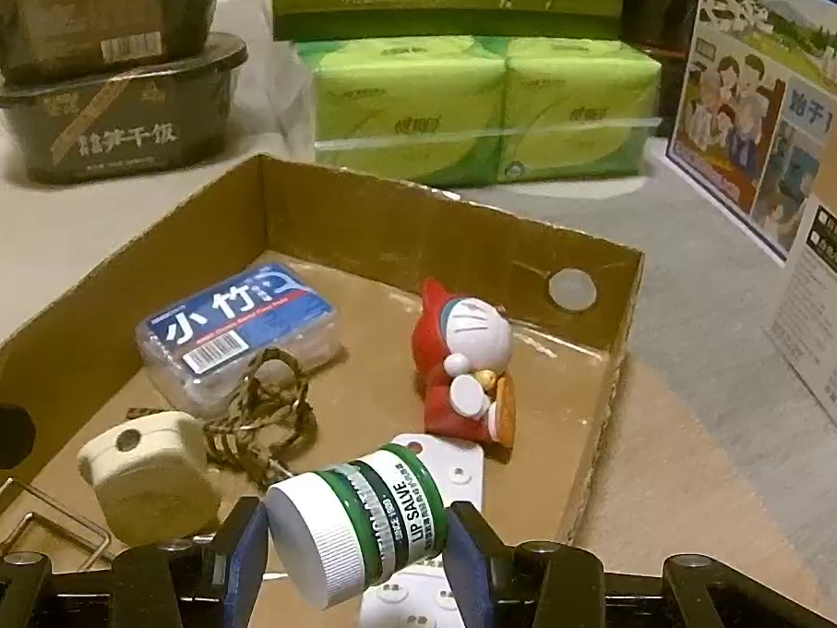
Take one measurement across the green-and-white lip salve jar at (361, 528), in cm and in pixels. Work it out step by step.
True size ≈ 2.5 cm
Opposite edges: (336, 465), (383, 582)
Size in pixels = √((383 - 336)² + (582 - 465)²) = 126 px
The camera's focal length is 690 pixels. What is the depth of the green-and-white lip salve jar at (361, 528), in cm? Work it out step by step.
Distance = focal length · true size / size in pixels = 690 · 2.5 / 126 = 13.7 cm
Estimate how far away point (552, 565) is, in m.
0.090
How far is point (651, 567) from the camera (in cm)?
24.4
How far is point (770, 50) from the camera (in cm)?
37.7
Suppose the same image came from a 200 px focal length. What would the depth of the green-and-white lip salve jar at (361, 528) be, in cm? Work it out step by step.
Distance = focal length · true size / size in pixels = 200 · 2.5 / 126 = 4.0 cm
